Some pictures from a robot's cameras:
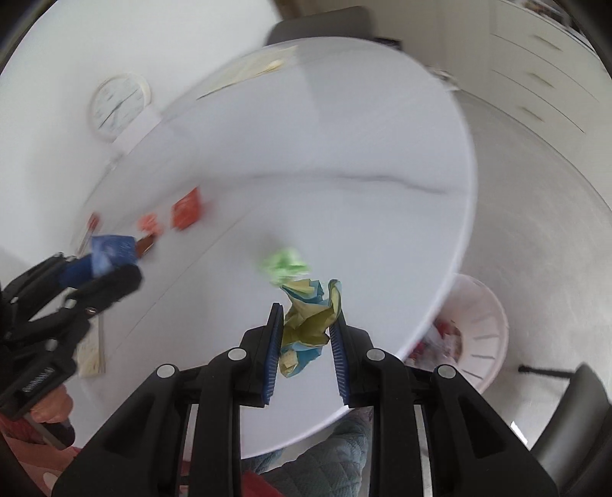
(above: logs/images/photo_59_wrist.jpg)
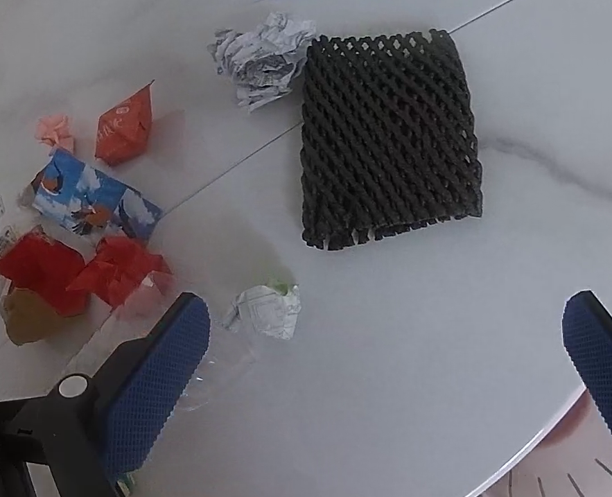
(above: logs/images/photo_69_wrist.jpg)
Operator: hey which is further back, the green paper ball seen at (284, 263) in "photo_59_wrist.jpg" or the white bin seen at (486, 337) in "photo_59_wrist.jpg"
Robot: the white bin
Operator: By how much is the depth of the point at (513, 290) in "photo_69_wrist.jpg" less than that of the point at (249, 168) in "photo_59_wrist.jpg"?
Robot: 12.9 cm
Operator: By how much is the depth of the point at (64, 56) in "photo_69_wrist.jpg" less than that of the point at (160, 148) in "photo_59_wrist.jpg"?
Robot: 10.0 cm
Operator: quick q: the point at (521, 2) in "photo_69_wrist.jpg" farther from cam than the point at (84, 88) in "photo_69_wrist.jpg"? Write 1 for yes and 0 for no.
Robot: 0
